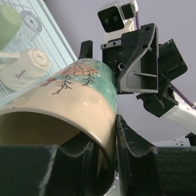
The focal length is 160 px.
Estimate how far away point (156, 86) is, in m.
0.230
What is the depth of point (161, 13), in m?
0.649
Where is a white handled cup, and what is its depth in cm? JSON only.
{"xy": [20, 67], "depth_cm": 37.5}
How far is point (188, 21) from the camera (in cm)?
62.8
